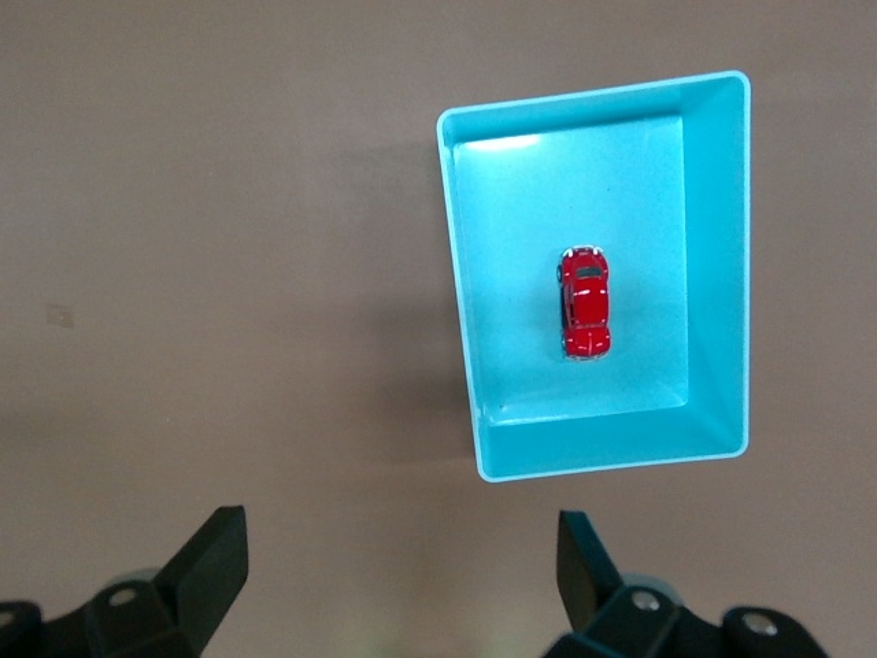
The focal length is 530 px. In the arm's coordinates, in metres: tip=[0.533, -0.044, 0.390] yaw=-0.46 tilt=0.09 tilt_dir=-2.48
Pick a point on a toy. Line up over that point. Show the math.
Toy: pixel (585, 303)
Where the gripper would land: (442, 314)
Error right in the picture ≈ 0.138 m
Error up in the picture ≈ 0.017 m
Picture right, in the arm's axes = (cos(yaw), sin(yaw)) = (cos(-0.46), sin(-0.46)) = (0.896, -0.444)
Picture up, in the arm's axes = (-sin(yaw), cos(yaw)) = (0.444, 0.896)
Move = error right × picture right + error up × picture up = 0.138 × (0.896, -0.444) + 0.017 × (0.444, 0.896) = (0.131, -0.046) m
Target = tip + move = (0.533, -0.044) + (0.131, -0.046) = (0.664, -0.090) m
Length of the move = √(0.131² + (-0.046)²) = 0.139 m
Lined up already (within 0.02 m)? 0.139 ≥ 0.02, so no
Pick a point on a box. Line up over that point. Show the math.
Box: pixel (715, 262)
Where the gripper would land: (442, 314)
Error right in the picture ≈ 0.246 m
Error up in the picture ≈ 0.057 m
Picture right, in the arm's axes = (cos(yaw), sin(yaw)) = (cos(-0.46), sin(-0.46)) = (0.896, -0.444)
Picture up, in the arm's axes = (-sin(yaw), cos(yaw)) = (0.444, 0.896)
Move = error right × picture right + error up × picture up = 0.246 × (0.896, -0.444) + 0.057 × (0.444, 0.896) = (0.246, -0.058) m
Target = tip + move = (0.533, -0.044) + (0.246, -0.058) = (0.779, -0.102) m
Length of the move = √(0.246² + (-0.058)²) = 0.253 m
Lined up already (within 0.02 m)? 0.253 ≥ 0.02, so no
